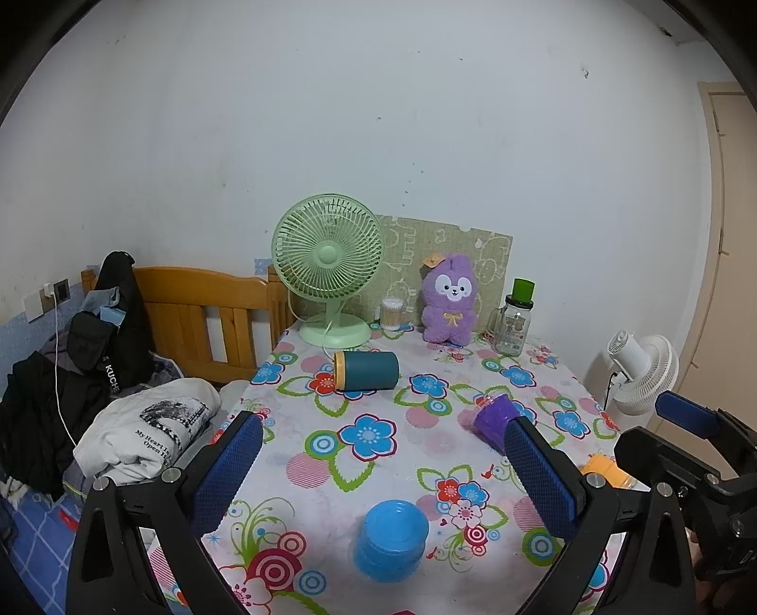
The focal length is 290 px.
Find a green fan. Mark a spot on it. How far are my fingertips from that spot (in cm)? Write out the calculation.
Where the fingertips would meet: pixel (380, 405), depth ≈ 13.1 cm
Green fan: pixel (327, 246), depth ≈ 50.4 cm
Ahead = object depth − fingertip depth = 50.4 − 13.1 = 37.3 cm
Right of the fingertips ≈ -9.7 cm
Down from the fingertips ≈ -18.5 cm
Total distance = √(ahead² + right² + down²) = √(37.3² + (-9.7)² + (-18.5)²) = 42.8 cm
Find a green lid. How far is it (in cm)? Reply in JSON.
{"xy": [521, 287], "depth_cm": 61.8}
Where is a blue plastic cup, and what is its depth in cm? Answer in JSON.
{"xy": [390, 545], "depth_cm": 17.9}
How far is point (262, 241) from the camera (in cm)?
70.7
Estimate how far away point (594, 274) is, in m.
0.726
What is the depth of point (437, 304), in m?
0.689
